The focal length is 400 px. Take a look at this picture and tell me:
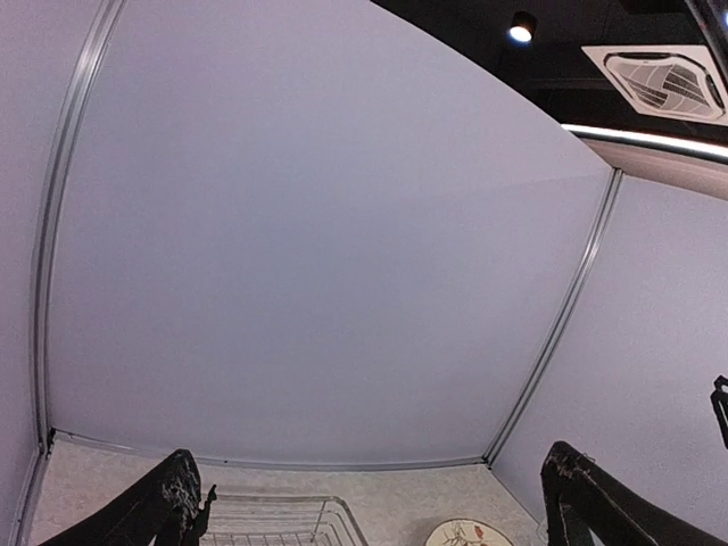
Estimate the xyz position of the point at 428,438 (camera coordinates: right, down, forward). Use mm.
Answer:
(165, 429, 983)

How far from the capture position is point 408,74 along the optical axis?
635 millimetres

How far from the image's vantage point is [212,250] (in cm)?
61.2

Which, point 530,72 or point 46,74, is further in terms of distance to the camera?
point 530,72

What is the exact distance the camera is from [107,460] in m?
0.602

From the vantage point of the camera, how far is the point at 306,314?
719mm

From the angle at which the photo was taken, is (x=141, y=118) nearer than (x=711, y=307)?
Yes

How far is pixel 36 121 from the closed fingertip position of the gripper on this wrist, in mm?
524

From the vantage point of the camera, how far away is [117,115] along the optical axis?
477mm

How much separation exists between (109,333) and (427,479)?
31.73 inches

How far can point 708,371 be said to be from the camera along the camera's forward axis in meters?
0.636

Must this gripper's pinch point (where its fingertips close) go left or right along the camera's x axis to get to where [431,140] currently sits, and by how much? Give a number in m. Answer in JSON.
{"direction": "right", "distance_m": 0.119}

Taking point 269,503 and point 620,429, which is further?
point 620,429

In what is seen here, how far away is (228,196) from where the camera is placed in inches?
23.33

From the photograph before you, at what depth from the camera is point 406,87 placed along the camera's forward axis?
2.106 feet

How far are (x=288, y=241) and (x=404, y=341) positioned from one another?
1.101 feet

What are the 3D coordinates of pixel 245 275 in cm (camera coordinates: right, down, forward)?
(-19.9, 0.3, 64.9)

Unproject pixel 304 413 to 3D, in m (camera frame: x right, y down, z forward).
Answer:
(-0.126, 0.290, 0.797)

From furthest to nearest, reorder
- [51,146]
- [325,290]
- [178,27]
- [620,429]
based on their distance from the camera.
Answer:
[620,429] > [325,290] > [178,27] > [51,146]

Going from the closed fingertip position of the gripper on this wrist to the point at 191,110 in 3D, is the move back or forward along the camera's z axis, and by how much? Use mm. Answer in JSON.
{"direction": "forward", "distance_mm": 429}

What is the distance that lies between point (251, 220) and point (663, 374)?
0.941 meters

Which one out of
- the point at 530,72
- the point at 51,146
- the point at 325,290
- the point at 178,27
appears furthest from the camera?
the point at 530,72

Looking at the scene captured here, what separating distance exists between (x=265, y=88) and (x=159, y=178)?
21.0cm

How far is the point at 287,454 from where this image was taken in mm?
820

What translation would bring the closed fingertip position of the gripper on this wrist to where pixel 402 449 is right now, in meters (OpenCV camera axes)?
(0.093, 0.398, 0.864)

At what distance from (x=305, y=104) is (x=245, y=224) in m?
0.214

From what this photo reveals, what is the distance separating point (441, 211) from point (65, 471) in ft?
2.852
